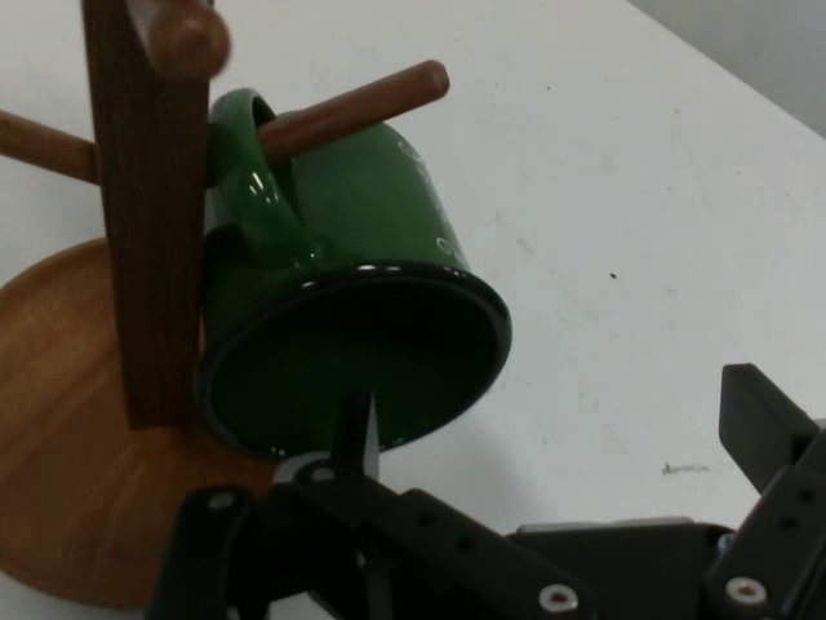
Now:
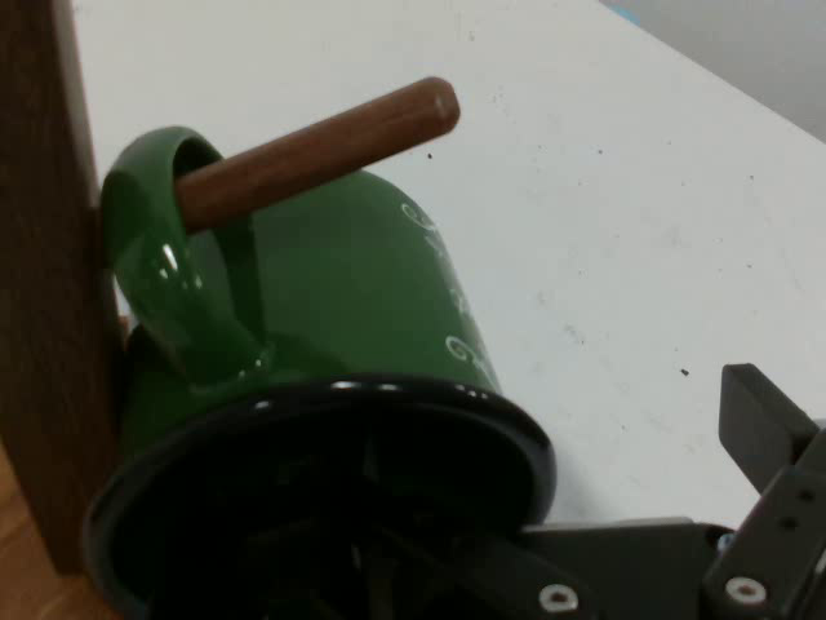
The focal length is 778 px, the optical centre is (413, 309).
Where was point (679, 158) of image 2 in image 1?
[616, 94]
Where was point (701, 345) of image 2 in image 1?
[627, 254]
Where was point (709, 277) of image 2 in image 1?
[636, 198]
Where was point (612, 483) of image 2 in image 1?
[553, 361]
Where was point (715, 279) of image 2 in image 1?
[641, 200]
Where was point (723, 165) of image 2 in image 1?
[652, 101]
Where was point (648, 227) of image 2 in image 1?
[587, 156]
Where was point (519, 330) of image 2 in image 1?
[481, 242]
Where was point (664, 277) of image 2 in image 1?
[599, 198]
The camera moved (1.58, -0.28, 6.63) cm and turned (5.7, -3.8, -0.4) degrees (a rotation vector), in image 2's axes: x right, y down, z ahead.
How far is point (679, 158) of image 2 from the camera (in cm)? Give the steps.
Match in image 1: (616, 94)
Lens distortion: small
Corrected for the turn = (616, 94) rotated by (-5.7, 3.8, 0.4) degrees = (668, 174)
Disparity in y = 174 - 158 = 16 px
Pixels from centre = 174 - 309 = -135 px
Depth = (focal length * move down - pixels from centre * move ahead) / disparity = (778 * (-0.28) - (-135) * 6.63) / 16 = (-217.84 - (-895.05)) / 16 = 677.21 / 16 = 42.3 cm
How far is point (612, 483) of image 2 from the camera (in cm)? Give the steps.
Match in image 1: (553, 361)
Lens distortion: small
Corrected for the turn = (553, 361) rotated by (-5.7, 3.8, 0.4) degrees = (608, 442)
Disparity in y = 442 - 483 = -41 px
Pixels from centre = 442 - 309 = 133 px
Depth = (focal length * move down - pixels from centre * move ahead) / disparity = (778 * (-0.28) - 133 * 6.63) / (-41) = (-217.84 - 881.79) / (-41) = -1099.63 / (-41) = 26.8 cm
